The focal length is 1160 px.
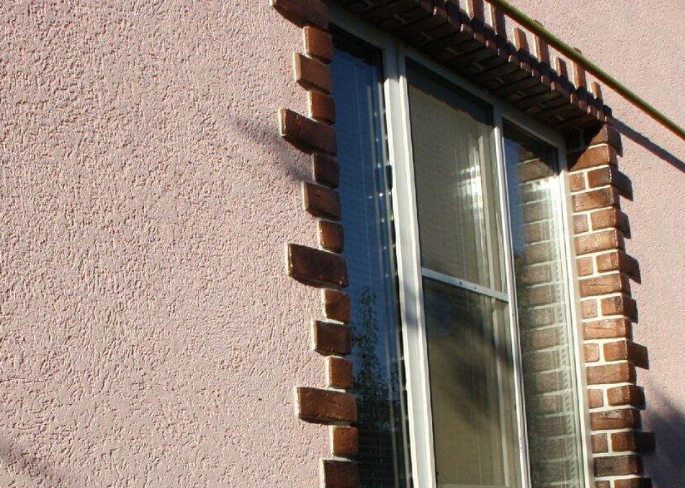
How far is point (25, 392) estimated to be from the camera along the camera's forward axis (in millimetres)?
2399

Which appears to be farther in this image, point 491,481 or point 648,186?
point 648,186

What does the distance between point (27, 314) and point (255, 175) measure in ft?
2.83

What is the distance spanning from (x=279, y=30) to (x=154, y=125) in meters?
0.64

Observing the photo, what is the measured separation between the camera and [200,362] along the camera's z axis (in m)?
2.82

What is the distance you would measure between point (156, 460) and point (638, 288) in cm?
289

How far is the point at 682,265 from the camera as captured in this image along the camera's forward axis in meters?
5.39

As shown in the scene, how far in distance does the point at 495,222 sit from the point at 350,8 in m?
1.06

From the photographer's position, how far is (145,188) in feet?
9.18

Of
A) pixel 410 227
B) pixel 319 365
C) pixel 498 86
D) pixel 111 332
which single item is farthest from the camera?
pixel 498 86

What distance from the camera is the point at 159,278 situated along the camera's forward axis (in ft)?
9.09

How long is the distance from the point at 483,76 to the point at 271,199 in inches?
63.6

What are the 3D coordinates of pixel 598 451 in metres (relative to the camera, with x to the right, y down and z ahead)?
(1.03, 0.84, 4.66)

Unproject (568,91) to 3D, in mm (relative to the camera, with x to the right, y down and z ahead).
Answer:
(922, -624, 4736)

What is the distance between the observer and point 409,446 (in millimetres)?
3630

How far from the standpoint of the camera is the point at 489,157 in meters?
4.51

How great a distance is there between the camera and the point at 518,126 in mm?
4815

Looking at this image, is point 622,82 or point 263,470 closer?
point 263,470

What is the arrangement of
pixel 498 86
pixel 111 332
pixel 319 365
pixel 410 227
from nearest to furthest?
pixel 111 332, pixel 319 365, pixel 410 227, pixel 498 86

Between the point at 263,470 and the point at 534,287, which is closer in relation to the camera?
the point at 263,470

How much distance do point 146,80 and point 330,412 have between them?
100 centimetres

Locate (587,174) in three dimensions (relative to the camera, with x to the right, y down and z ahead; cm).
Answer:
(105, -30, 497)

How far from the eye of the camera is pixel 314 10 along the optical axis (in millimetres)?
3478
